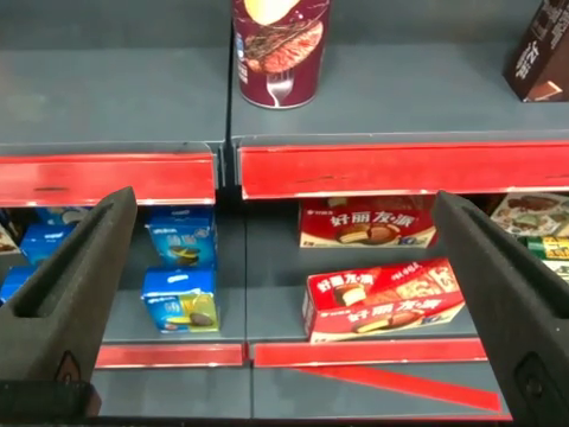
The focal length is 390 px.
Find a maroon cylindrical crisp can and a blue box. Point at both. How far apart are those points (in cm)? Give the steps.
Maroon cylindrical crisp can: pixel (280, 25), depth: about 25.8 cm
Blue box: pixel (178, 290), depth: about 51.1 cm
Gap across the image: about 25.8 cm
Depth gap = 51.1 - 25.8 = 25.3 cm
Straight-line distance = sqrt(gap across the image^2 + depth gap^2) = sqrt(25.8^2 + 25.3^2) = 36.1 cm
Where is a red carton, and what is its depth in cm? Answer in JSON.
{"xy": [381, 300], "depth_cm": 51.4}
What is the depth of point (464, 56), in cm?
34.7
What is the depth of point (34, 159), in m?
0.284
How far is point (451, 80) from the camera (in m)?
0.325
